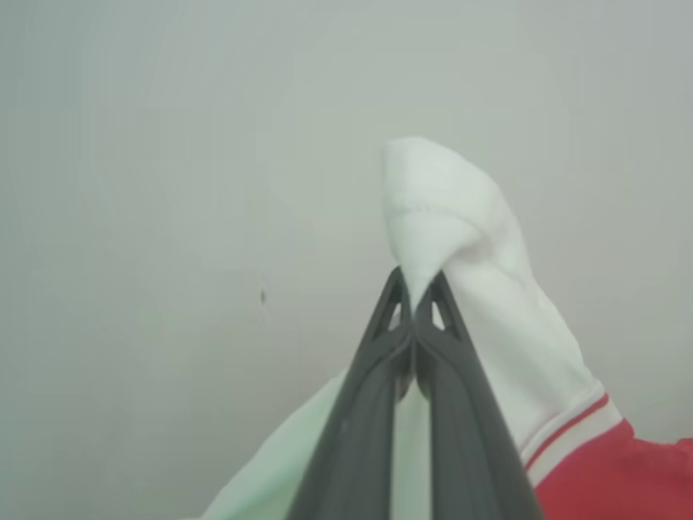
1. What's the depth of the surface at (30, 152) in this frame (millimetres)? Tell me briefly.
The depth of the surface at (30, 152) is 266 millimeters.
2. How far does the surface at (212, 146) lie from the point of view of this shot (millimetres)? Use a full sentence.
Looking through the camera, the surface at (212, 146) is about 289 millimeters away.
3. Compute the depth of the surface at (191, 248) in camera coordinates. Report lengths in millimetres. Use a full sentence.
The camera sees the surface at (191, 248) at a depth of 304 millimeters.
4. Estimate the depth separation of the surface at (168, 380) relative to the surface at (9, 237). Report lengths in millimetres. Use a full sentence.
Along the optical axis, the surface at (168, 380) is offset behind the surface at (9, 237) by 55 millimeters.
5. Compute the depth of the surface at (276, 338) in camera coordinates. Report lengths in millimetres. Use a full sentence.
In this image, the depth of the surface at (276, 338) is roughly 344 millimeters.
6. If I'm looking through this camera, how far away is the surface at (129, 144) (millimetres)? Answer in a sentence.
The distance from the camera to the surface at (129, 144) comes out to 277 millimeters.
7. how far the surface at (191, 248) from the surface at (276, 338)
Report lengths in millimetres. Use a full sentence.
distance from the surface at (191, 248) to the surface at (276, 338) is roughly 97 millimeters
